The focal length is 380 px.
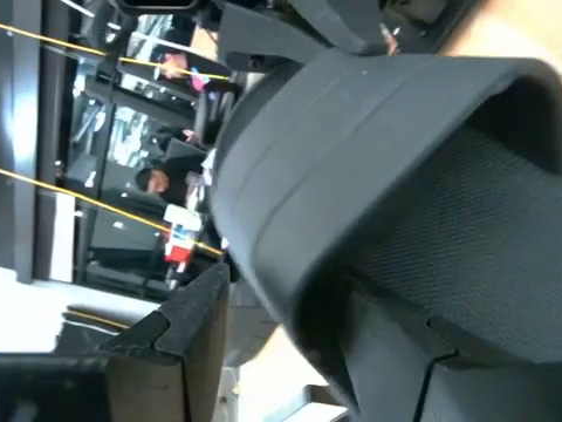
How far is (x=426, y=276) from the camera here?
114 millimetres

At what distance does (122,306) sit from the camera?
14.668ft

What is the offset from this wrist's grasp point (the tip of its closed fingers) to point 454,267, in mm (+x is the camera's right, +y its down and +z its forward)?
(50, -3, 5)

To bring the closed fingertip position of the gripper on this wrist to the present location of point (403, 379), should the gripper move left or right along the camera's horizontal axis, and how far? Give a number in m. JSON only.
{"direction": "right", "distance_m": 0.021}

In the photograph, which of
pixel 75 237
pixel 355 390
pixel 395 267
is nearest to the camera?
pixel 355 390

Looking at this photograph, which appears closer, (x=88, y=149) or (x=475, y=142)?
(x=475, y=142)

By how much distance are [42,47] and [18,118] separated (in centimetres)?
64.9

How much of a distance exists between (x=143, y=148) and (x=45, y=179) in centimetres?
98.0

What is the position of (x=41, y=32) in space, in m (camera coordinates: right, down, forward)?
(-1.789, -1.336, 2.677)

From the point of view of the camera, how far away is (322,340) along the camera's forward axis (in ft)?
0.336

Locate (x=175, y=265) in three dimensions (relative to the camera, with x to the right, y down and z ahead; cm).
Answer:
(-76.8, 39.3, 267.6)

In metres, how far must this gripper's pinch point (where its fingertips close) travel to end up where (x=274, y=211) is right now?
0.020

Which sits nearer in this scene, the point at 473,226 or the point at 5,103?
the point at 473,226

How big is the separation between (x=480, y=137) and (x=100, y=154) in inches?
142.86

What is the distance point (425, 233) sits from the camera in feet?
0.387

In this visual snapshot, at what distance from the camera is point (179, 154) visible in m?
3.280

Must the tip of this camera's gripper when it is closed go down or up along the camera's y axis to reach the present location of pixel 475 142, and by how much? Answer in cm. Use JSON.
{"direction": "up", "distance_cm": 4.2}

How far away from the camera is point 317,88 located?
13.0 cm

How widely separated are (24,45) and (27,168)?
3.493 feet

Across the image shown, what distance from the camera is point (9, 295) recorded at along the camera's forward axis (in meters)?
3.725

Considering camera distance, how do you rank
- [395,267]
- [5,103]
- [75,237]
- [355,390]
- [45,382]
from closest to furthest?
1. [45,382]
2. [355,390]
3. [395,267]
4. [5,103]
5. [75,237]

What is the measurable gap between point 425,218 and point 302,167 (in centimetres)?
4.1

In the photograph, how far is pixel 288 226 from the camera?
10.4 cm

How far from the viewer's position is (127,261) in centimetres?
433.2

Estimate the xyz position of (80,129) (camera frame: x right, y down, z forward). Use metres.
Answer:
(-1.759, -0.713, 3.171)

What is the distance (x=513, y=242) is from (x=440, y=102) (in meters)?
0.053

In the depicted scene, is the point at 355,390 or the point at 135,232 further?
the point at 135,232
